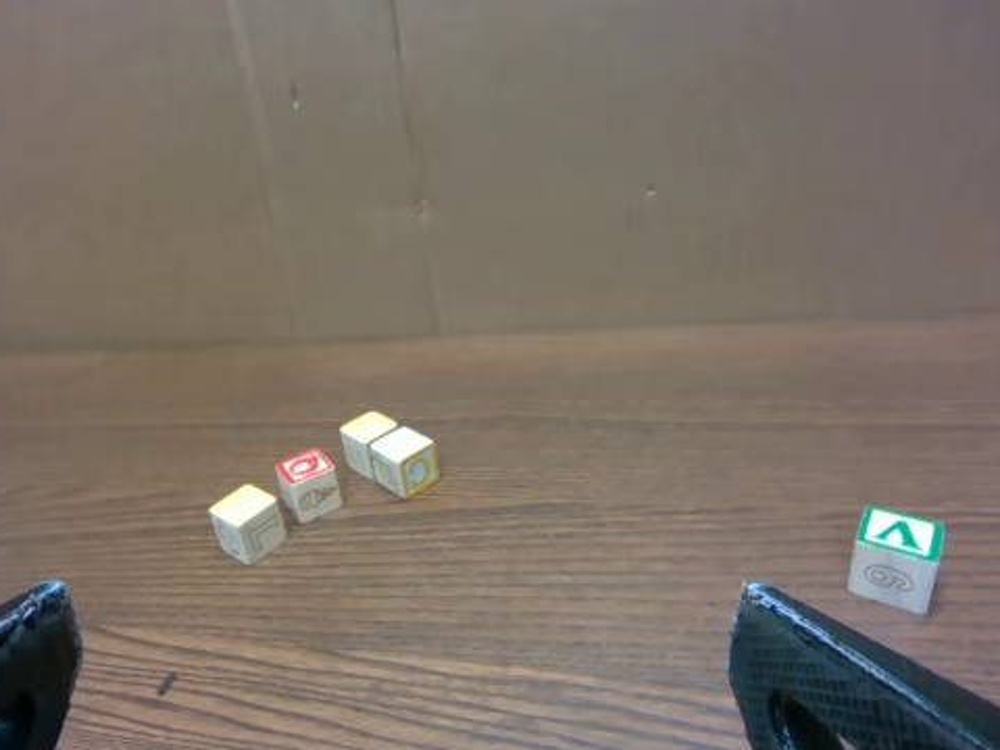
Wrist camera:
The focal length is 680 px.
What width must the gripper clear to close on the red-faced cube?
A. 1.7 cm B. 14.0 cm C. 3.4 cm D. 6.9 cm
C

